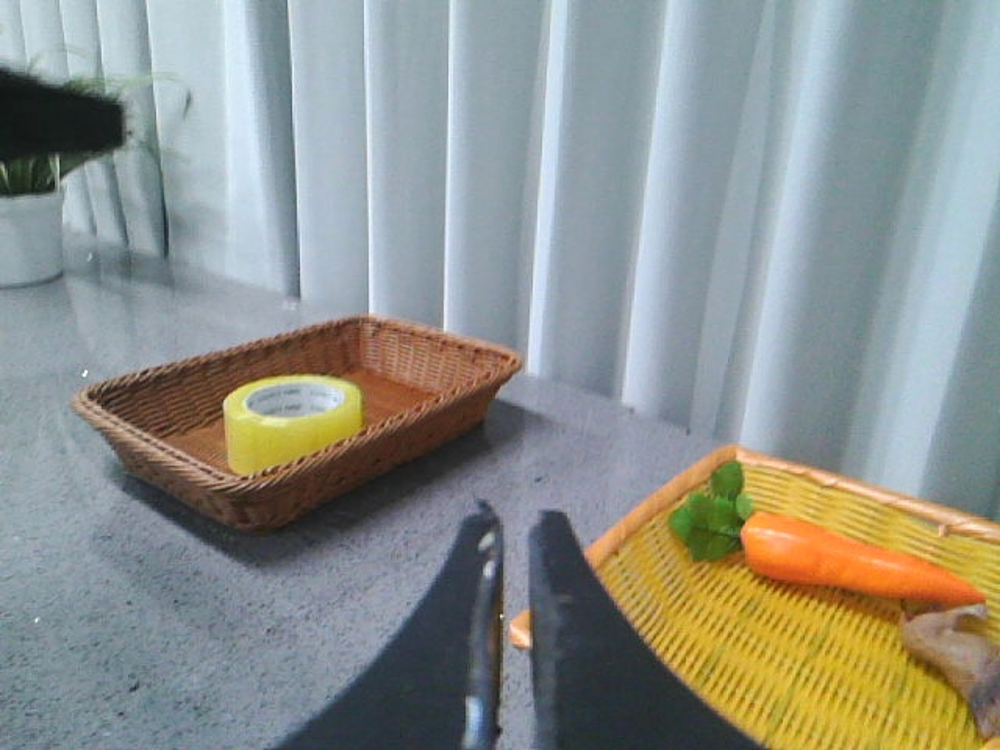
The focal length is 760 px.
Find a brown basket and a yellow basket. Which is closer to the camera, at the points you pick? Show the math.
Brown basket: pixel (428, 382), depth ≈ 79.8 cm
Yellow basket: pixel (803, 664), depth ≈ 44.8 cm
Comparison: 44.8 < 79.8
Answer: yellow basket
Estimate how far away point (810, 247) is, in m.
0.688
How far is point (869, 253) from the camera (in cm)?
68.5
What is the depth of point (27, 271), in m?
1.145
